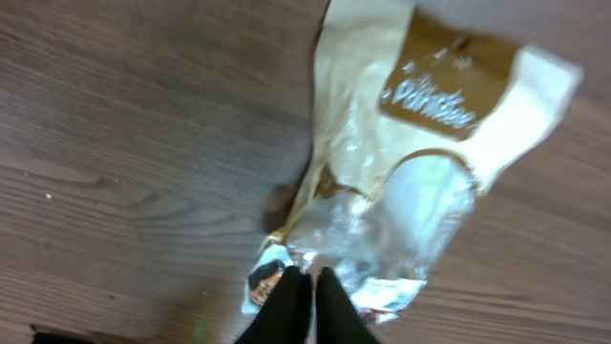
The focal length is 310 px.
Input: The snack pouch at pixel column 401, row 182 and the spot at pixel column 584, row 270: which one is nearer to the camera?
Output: The snack pouch at pixel column 401, row 182.
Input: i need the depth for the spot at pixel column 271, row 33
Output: Approximately 182 millimeters.
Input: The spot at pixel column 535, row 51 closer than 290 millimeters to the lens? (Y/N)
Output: Y.
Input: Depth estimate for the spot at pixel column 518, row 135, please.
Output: Approximately 198 millimeters.
